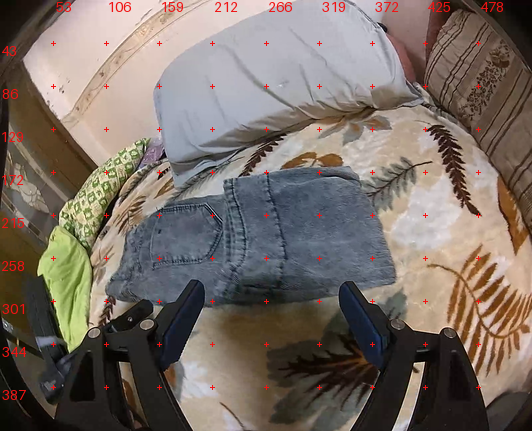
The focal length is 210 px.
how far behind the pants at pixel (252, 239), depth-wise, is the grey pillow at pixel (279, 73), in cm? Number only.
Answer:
6
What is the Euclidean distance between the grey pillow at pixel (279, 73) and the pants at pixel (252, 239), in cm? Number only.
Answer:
35
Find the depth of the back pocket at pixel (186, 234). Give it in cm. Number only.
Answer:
31
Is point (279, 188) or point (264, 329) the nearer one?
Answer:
point (264, 329)
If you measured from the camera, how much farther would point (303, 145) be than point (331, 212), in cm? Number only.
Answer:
14
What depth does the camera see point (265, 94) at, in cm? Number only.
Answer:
36
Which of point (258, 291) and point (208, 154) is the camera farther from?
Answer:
point (208, 154)
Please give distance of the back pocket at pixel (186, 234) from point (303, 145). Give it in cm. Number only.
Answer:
28
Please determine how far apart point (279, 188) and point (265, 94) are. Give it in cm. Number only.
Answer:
25
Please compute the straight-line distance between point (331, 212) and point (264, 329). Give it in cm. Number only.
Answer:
16
